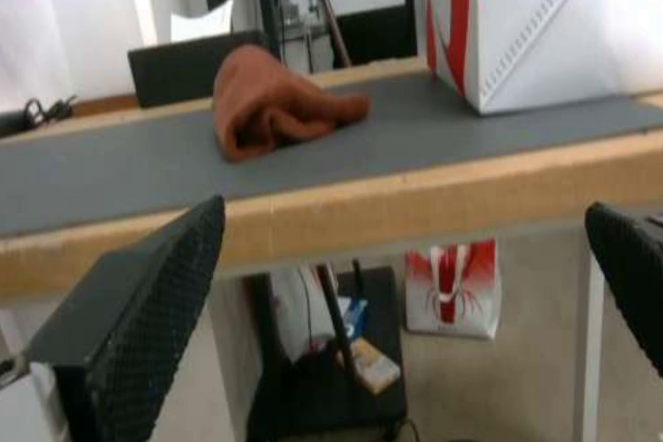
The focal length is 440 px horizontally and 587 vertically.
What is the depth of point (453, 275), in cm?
140.3
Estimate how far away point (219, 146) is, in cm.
40.8
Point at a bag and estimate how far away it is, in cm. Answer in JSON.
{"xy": [452, 280], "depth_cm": 141.1}
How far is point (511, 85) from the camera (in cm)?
35.9
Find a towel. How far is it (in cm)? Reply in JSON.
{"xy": [267, 108], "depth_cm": 35.7}
